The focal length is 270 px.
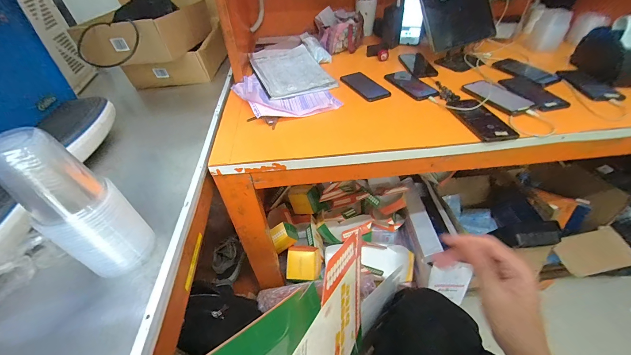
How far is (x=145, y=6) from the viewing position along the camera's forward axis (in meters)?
0.71

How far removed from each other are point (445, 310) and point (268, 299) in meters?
0.58

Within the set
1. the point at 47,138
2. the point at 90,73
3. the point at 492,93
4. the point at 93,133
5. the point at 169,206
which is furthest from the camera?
the point at 90,73

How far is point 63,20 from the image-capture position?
838mm

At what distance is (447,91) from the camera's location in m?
0.73

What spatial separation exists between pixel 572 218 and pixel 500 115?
0.70 meters

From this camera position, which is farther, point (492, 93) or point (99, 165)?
point (492, 93)

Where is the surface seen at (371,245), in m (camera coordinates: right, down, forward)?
(0.210, 0.252, 1.019)

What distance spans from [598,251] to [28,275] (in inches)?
59.68

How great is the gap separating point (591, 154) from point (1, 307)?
3.653 feet

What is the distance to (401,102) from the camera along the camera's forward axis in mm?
757

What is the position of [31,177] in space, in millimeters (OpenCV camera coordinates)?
(-305, 0, 293)

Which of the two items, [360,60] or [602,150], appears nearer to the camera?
[602,150]

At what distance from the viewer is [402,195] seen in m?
1.02

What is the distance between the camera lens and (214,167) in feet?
1.85

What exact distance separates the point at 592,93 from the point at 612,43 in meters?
0.17

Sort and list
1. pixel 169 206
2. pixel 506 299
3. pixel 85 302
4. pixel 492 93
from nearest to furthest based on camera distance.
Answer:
pixel 506 299, pixel 85 302, pixel 169 206, pixel 492 93

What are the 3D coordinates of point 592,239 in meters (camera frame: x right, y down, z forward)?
(0.950, 0.211, 0.934)

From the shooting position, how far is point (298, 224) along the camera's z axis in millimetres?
1058

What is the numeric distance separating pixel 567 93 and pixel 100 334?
1.04 meters

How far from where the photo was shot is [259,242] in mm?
725

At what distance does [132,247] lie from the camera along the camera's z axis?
1.354ft
